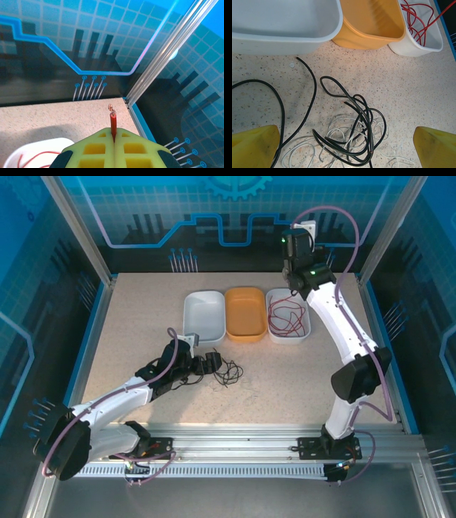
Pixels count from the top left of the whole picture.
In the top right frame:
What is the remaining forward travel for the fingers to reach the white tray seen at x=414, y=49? 23.8 cm
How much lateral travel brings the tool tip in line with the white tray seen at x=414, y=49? 15.1 cm to the right
